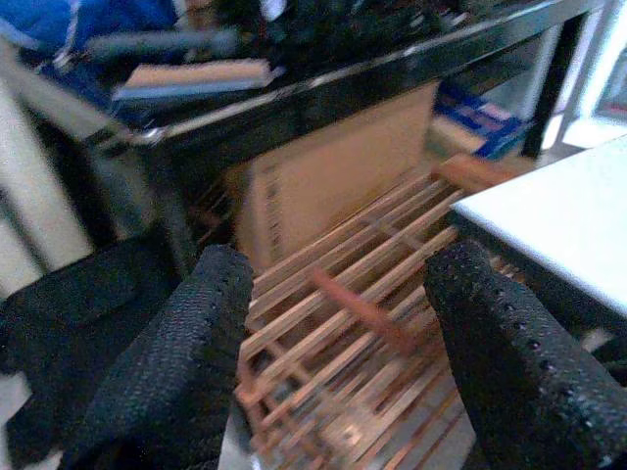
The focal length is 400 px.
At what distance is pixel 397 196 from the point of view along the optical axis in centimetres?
67.2

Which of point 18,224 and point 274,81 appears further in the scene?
point 18,224

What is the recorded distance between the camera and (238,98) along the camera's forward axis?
17.77 inches

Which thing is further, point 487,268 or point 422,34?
point 422,34

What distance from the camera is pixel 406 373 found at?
1.361 feet

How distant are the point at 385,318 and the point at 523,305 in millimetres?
393

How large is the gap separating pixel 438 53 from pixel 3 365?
1001mm

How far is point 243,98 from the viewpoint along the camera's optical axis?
1.483 feet

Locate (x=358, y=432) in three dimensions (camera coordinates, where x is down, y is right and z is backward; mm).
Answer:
(187, 41, -366)

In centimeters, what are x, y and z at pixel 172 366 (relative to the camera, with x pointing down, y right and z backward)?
(2.1, -2.1, -5.9)

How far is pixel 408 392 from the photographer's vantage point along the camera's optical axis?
1.318 ft

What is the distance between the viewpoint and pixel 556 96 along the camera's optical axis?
121.7 cm

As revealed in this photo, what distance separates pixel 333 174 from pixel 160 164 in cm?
30.1

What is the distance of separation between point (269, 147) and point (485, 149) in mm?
550

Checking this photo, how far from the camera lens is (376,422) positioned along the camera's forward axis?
37.7 centimetres

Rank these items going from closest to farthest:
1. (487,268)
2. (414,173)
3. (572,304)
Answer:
(487,268)
(572,304)
(414,173)

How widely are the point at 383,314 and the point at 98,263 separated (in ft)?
2.46

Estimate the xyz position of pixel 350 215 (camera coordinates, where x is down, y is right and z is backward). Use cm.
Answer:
(-2.7, 6.6, -72.4)

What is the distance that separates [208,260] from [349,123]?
549mm

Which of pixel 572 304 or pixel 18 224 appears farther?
pixel 18 224

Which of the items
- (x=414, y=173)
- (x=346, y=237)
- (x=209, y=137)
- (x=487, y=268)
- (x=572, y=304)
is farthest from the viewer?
(x=414, y=173)

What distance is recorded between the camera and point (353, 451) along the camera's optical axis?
355mm

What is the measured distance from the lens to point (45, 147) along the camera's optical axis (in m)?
0.92
